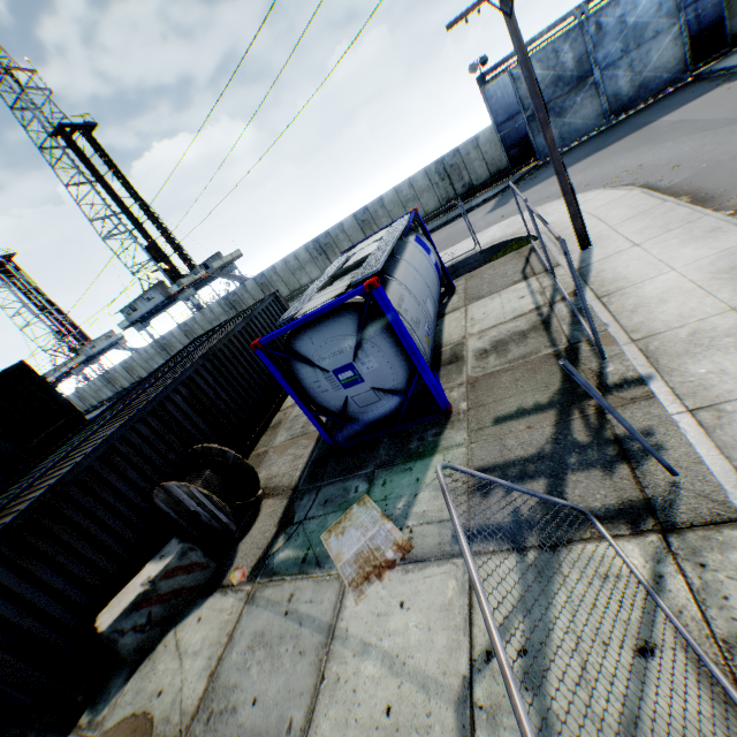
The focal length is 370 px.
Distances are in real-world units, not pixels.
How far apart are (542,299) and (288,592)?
8.16 m

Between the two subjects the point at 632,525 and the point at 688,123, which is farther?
the point at 688,123

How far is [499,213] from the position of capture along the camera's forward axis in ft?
62.6

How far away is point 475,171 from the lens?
25.1m

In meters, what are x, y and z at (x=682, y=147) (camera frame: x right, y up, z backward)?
(10.84, 7.62, -12.73)

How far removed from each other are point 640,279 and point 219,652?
10.0 meters

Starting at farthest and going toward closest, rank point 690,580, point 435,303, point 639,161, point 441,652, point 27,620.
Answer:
point 639,161, point 435,303, point 27,620, point 441,652, point 690,580

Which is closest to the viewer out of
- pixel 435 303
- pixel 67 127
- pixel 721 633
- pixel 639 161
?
pixel 721 633

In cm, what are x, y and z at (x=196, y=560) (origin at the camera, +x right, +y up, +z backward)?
(-326, -363, -697)

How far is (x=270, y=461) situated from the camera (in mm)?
9734

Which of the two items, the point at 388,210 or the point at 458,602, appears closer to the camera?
the point at 458,602

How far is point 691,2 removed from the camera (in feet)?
62.4

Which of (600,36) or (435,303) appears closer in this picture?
(435,303)

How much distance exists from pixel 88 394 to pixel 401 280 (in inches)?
2102

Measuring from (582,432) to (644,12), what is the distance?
2712 centimetres

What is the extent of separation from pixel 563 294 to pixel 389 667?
7701 mm

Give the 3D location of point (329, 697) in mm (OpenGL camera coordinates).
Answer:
(-437, -3722, -4172)

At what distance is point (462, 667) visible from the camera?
373 cm

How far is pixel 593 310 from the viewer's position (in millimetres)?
7473

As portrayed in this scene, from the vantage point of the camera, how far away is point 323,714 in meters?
4.07

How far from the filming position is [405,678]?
3916 millimetres

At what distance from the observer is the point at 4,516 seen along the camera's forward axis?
24.0 feet

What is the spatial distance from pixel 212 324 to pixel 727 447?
126ft
